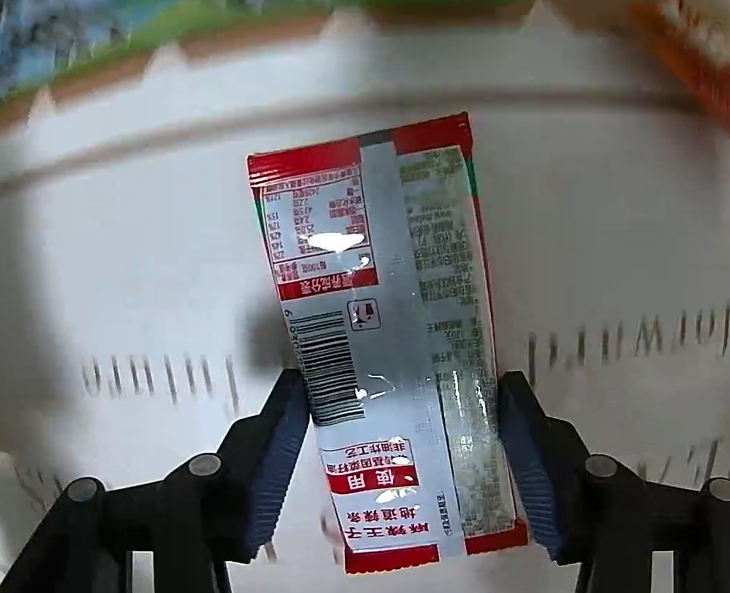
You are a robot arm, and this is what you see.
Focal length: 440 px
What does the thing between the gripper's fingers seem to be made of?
It seems to be made of thin, shiny plastic film.
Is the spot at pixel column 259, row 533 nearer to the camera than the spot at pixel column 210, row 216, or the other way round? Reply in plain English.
Between the spot at pixel column 210, row 216 and the spot at pixel column 259, row 533, the one that comes first in depth is the spot at pixel column 259, row 533.
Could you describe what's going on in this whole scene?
Two dark gripper fingers are on either side of a shiny packet with Chinese text and a barcode, which appears upside down. Beneath it is a pale surface with a brown line and faint lettering. Parts of other colourful items show along the top edge.
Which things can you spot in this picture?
A printed snack packet, two black gripper fingers, a pale printed surface, a colourful blue-and-green item, and a red-orange item in the corner
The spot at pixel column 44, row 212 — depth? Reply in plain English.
Along the camera's viewing axis, the spot at pixel column 44, row 212 is 128 mm out.
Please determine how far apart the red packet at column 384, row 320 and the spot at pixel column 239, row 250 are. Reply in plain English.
A straight line from the red packet at column 384, row 320 to the spot at pixel column 239, row 250 would be 47 mm long.
